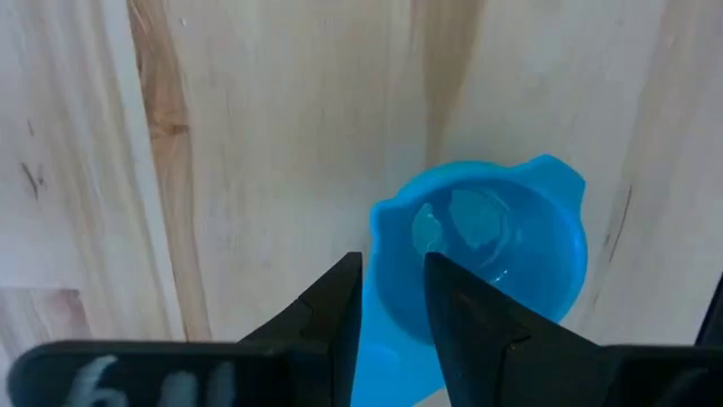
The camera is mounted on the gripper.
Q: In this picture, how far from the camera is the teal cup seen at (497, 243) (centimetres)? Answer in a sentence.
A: From the viewpoint of this photo, the teal cup seen at (497, 243) is 13.8 centimetres away.
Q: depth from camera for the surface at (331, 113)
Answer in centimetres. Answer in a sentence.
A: The distance between the lens and the surface at (331, 113) is 13.2 centimetres.
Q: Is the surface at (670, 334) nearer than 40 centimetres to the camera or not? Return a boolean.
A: True
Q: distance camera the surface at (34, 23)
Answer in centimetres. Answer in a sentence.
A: The camera sees the surface at (34, 23) at a depth of 12.5 centimetres.
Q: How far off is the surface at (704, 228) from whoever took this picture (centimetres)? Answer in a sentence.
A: From where the picture was taken, the surface at (704, 228) is about 14.2 centimetres away.
